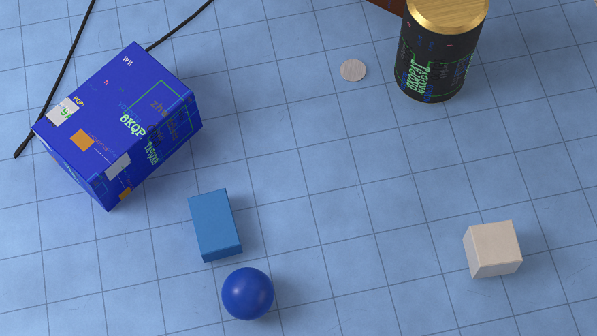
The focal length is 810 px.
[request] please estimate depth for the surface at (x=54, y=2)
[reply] 802 mm.
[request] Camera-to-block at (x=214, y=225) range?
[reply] 680 mm.
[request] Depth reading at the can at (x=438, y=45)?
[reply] 656 mm.
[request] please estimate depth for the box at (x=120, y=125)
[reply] 672 mm.
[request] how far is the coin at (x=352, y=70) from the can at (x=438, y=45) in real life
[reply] 123 mm.
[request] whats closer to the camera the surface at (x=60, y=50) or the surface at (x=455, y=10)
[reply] The surface at (x=455, y=10).
